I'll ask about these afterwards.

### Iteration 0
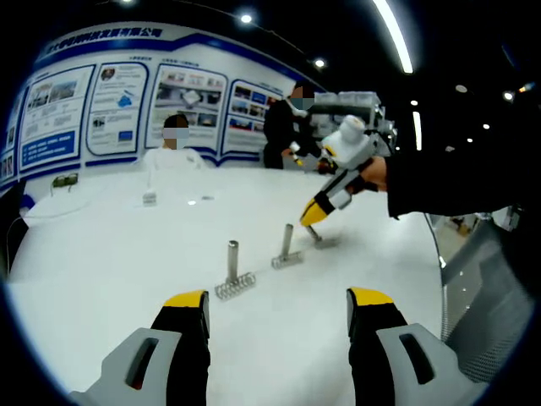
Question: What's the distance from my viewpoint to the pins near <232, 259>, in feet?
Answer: 0.6 feet

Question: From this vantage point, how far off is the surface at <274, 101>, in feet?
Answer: 8.1 feet

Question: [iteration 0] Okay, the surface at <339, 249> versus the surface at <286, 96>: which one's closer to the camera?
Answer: the surface at <339, 249>


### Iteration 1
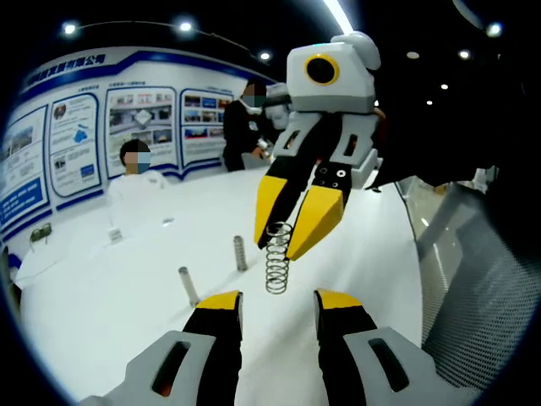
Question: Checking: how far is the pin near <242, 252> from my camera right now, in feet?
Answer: 0.8 feet

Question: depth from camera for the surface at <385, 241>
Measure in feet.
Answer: 1.1 feet

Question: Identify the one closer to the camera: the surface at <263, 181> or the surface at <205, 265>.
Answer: the surface at <263, 181>

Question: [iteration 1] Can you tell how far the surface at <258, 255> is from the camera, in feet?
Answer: 1.0 feet

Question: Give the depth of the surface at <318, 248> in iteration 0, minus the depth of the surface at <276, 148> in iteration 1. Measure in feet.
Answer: 0.6 feet

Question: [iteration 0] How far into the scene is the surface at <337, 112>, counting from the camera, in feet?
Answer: 8.6 feet

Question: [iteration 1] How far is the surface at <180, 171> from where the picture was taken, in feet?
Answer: 6.8 feet

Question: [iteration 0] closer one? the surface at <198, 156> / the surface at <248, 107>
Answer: the surface at <198, 156>

